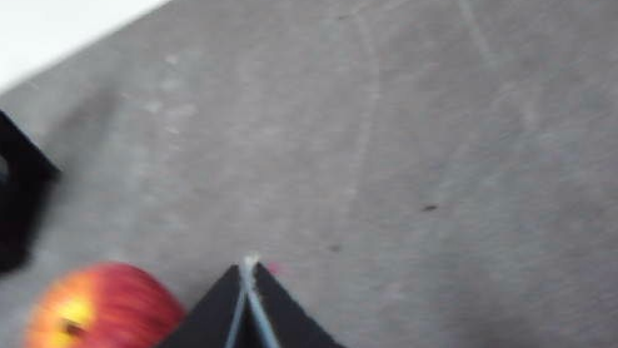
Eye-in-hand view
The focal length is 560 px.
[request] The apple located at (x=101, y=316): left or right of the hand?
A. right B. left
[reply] B. left
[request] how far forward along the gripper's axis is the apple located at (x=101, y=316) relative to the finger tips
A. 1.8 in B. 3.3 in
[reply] B. 3.3 in
